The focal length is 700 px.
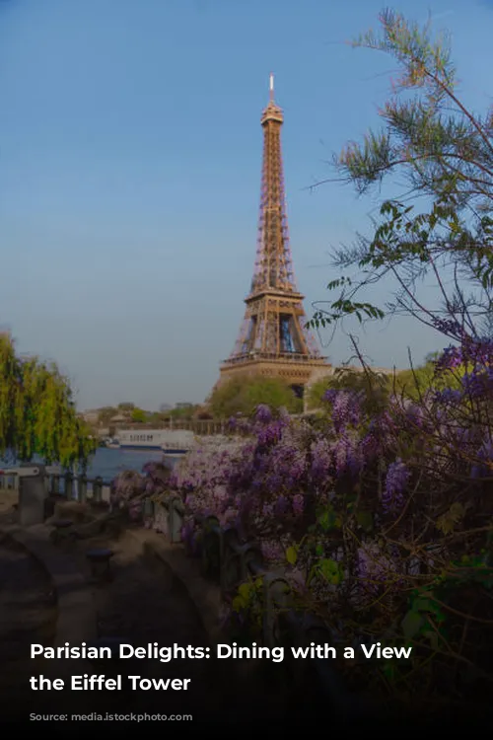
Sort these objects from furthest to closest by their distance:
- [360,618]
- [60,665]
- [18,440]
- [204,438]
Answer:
[18,440]
[204,438]
[60,665]
[360,618]

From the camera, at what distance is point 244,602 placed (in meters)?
4.52

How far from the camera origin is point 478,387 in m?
4.13

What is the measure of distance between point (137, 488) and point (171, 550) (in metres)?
3.73

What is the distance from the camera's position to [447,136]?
4.96m

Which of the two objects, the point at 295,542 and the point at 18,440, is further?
the point at 18,440

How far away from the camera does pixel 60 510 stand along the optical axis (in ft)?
42.5

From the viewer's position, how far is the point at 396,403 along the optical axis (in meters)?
4.31

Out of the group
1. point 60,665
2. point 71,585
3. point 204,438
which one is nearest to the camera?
point 60,665

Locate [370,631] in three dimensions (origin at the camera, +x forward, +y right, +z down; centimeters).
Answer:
(374, 66, 139)

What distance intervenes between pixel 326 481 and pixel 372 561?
151 centimetres

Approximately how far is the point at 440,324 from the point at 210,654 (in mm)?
2951

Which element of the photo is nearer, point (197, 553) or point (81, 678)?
point (81, 678)

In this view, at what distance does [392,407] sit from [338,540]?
103cm

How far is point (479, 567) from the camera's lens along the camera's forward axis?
9.70 feet

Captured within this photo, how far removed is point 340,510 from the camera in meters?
5.29

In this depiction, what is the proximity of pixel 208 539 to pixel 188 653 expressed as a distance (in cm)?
189

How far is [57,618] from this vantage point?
6.57m

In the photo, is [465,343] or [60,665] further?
[60,665]

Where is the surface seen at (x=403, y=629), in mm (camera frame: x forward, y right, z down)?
(3188, 712, 1171)

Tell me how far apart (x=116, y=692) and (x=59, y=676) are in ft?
1.85

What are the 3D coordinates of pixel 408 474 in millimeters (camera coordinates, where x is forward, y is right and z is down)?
(4176, 962, 617)

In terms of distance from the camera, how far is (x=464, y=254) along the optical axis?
4.88 m
